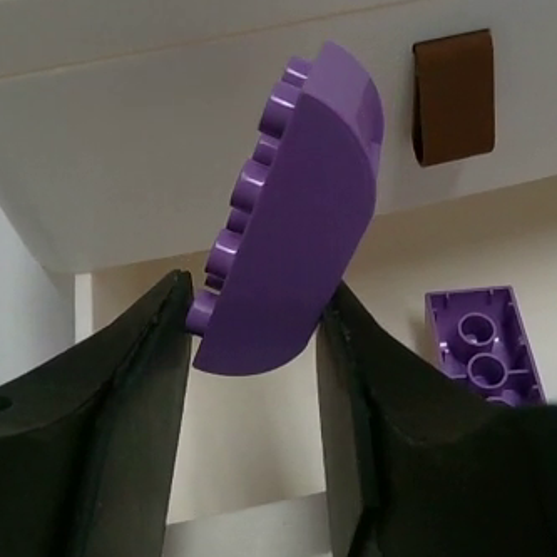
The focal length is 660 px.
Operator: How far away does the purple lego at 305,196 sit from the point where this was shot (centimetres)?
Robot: Roughly 11.1 centimetres.
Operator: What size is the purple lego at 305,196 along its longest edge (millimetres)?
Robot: Roughly 65 millimetres.
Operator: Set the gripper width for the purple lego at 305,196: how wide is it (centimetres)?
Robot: Roughly 2.4 centimetres.
